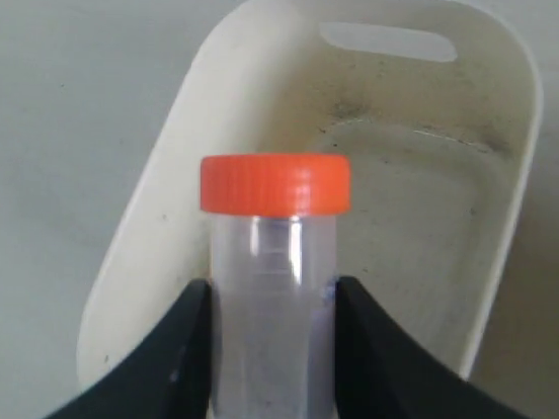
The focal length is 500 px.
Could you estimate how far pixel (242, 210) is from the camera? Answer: ~9 centimeters
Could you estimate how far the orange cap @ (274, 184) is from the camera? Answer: ~9 centimeters
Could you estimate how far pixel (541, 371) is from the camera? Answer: ~28 centimeters
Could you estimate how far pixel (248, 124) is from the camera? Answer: ~31 centimeters
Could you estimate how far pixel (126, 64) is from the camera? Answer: ~51 centimeters
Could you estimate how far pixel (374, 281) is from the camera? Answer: ~34 centimeters
